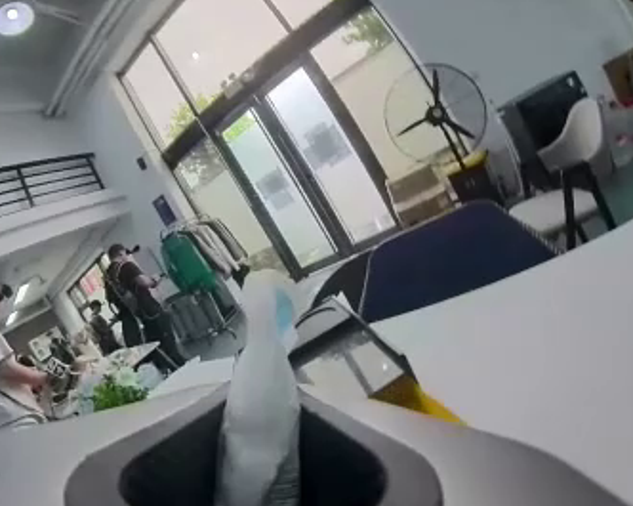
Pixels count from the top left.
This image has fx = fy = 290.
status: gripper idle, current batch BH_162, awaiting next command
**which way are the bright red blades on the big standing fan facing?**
The blades on the big standing fan are black, not red.

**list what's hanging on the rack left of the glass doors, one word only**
Clothes

**What's the camera's distance to point 180,384, in m? Use a full sentence.**
The camera sees point 180,384 at a depth of 0.64 meters.

**distance from camera to point 365,46, in m? Use a full sentence.**
The image puts point 365,46 at a depth of 2.80 meters.

**Which is closer: the box @ 374,363, point 506,58? Use a full sentence.**
Looking at the box @ 374,363 and point 506,58, the camera sits closer to the box @ 374,363.

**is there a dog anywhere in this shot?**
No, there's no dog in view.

**At what distance from the camera does point 428,52 appear, in m? Use a full sentence.**
From where the picture was taken, point 428,52 is about 2.50 meters away.

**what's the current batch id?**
BH_162

